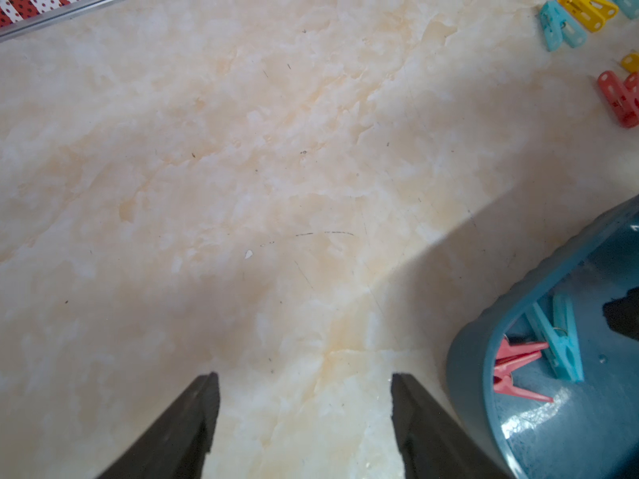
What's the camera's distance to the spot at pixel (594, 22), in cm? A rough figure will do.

About 30 centimeters

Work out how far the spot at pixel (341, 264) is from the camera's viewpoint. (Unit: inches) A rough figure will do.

About 8 inches

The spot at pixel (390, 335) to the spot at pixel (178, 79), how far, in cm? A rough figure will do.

About 29 centimeters

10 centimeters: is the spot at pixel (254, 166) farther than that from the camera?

Yep

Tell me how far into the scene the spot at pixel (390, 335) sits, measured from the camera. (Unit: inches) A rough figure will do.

About 8 inches

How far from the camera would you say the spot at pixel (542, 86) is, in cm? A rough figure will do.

About 28 centimeters

